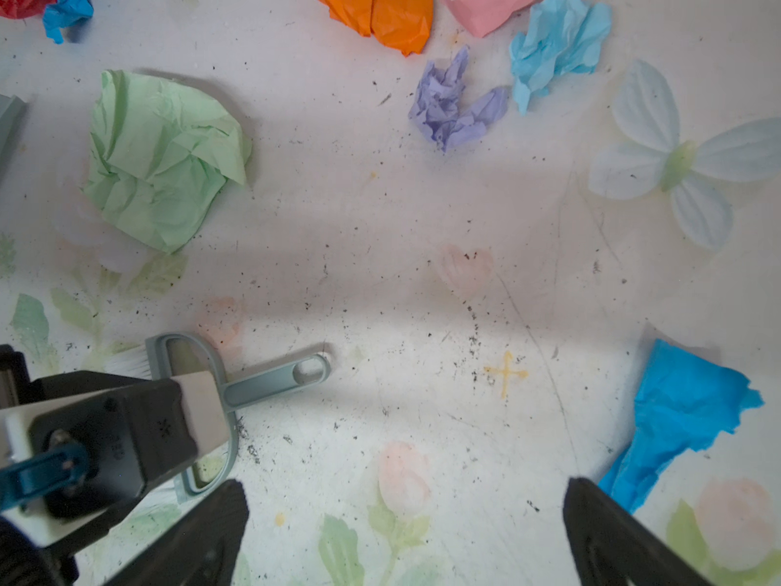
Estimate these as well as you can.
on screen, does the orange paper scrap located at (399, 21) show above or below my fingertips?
above
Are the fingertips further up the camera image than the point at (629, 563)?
yes
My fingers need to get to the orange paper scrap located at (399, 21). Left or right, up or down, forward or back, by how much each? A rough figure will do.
left 0 millimeters / up 148 millimeters / forward 207 millimeters
